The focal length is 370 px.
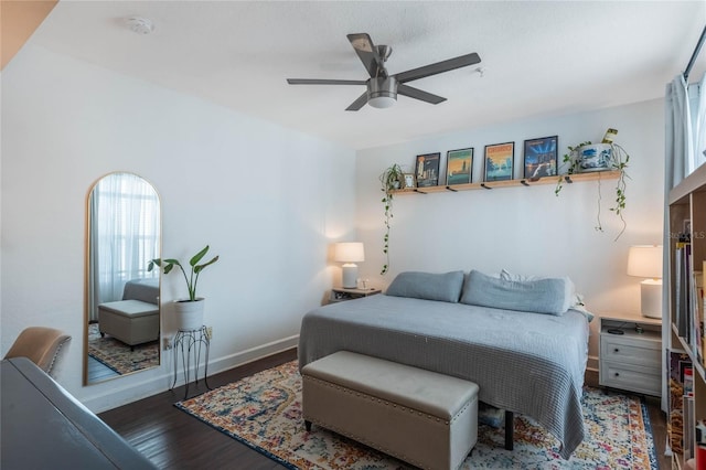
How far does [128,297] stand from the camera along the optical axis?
9.64ft

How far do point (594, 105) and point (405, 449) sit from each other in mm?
3420

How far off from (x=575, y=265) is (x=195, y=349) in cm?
373

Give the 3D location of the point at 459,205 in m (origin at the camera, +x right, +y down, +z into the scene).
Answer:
(1.26, -0.34, 4.35)

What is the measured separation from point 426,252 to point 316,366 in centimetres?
252

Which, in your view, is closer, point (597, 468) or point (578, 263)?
point (597, 468)

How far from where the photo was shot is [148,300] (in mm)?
3059

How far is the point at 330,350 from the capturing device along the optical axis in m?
2.88

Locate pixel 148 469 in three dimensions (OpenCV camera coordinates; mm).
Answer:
(-378, 433, 681)

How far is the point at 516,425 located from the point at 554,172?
2450mm

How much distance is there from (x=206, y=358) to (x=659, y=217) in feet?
14.0

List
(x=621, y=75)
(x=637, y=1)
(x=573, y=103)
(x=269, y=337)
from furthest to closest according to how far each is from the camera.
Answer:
1. (x=269, y=337)
2. (x=573, y=103)
3. (x=621, y=75)
4. (x=637, y=1)

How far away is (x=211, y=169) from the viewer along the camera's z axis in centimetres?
348

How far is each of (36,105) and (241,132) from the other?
1.61 metres

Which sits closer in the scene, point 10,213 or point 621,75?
point 10,213

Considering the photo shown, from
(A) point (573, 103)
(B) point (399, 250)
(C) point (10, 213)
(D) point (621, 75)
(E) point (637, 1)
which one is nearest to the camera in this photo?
(E) point (637, 1)

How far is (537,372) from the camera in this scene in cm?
204

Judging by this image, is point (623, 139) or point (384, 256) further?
point (384, 256)

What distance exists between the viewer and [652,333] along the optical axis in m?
3.02

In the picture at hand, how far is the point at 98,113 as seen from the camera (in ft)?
9.02

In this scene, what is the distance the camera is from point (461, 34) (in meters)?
2.29

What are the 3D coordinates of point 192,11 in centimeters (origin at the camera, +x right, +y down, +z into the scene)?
(-90, -126, 207)

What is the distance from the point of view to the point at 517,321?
2.82m
